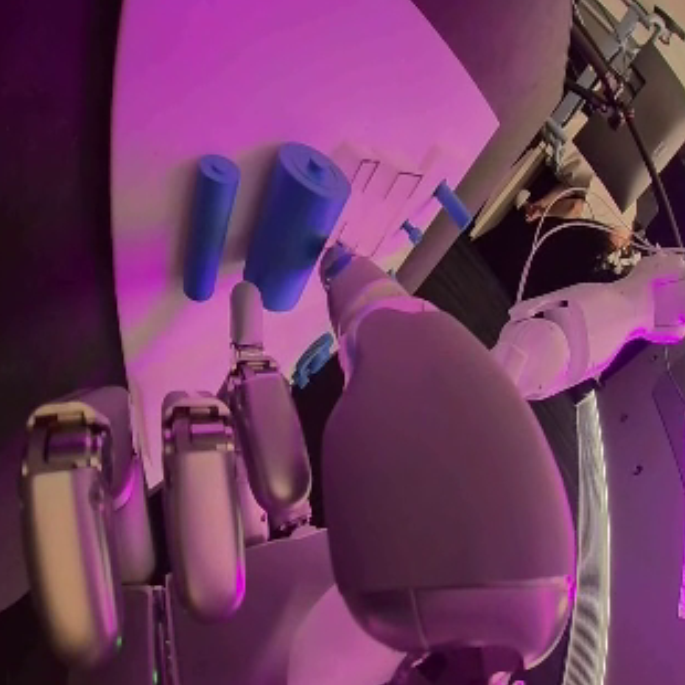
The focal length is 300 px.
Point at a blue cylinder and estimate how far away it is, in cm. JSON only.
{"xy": [303, 197], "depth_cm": 10.1}
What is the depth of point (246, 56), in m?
0.071
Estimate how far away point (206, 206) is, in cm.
8.9
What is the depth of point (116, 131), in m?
0.060
